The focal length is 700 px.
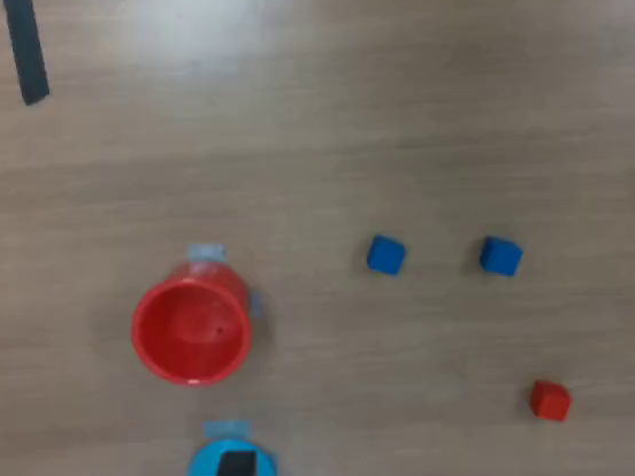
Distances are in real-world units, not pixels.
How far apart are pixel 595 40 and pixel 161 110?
358 millimetres

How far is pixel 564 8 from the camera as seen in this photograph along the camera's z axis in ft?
1.851

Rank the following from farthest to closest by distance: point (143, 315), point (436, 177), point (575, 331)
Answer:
point (575, 331), point (436, 177), point (143, 315)

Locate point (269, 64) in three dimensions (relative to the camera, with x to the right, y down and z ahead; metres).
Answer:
(-0.039, -0.142, 0.576)

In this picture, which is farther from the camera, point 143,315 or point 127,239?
point 127,239

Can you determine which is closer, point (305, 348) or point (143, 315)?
point (143, 315)

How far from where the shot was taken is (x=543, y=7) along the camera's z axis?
0.564 meters

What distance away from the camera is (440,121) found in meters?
0.589

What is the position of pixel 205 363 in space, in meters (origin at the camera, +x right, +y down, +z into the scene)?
(-0.096, 0.108, 0.602)

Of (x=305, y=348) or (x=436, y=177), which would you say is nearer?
(x=436, y=177)

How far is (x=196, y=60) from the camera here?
57.5cm

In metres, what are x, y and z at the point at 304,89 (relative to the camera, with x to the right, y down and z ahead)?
(-0.011, -0.124, 0.581)

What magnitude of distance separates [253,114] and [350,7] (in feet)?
0.382

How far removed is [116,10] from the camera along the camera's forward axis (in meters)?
0.565

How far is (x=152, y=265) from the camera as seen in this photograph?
24.63 inches

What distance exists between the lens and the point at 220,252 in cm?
62.2

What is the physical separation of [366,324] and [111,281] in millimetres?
233

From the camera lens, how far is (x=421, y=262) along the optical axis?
2.048 feet

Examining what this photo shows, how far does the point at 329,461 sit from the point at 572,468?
0.758 feet

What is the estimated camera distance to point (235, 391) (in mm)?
661

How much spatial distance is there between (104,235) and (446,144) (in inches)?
12.10

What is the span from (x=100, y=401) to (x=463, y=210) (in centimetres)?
37.8

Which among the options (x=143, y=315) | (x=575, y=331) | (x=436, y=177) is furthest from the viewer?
(x=575, y=331)
